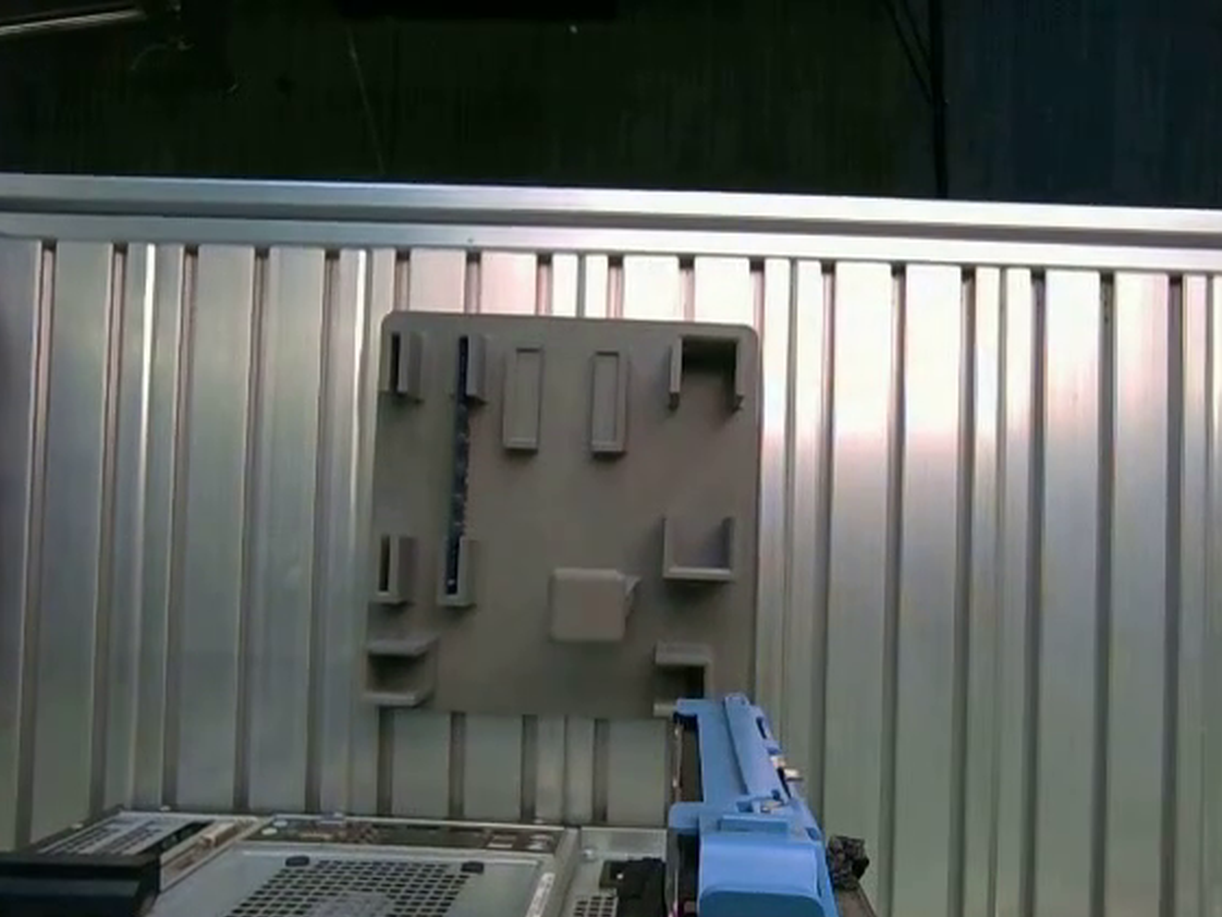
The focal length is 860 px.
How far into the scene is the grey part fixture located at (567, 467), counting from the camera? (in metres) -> 0.464 metres
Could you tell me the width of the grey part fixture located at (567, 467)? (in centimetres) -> 20.8 centimetres
